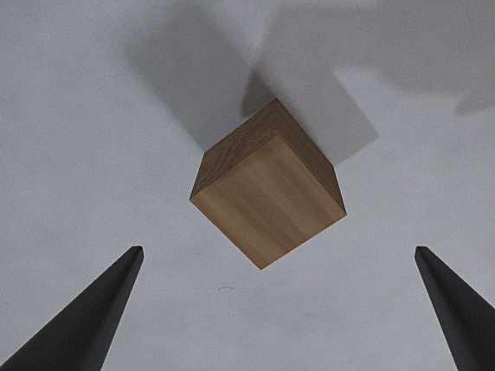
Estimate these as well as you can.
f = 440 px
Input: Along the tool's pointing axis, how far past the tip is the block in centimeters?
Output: Roughly 2.4cm
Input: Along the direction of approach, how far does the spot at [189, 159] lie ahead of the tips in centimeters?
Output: Roughly 6.2cm
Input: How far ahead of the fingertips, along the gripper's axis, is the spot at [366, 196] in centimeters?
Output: Roughly 6.3cm
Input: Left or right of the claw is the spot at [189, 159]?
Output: Left
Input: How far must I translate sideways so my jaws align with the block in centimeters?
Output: Left 0.4cm
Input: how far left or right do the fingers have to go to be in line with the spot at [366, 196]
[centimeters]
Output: Right 3.8cm
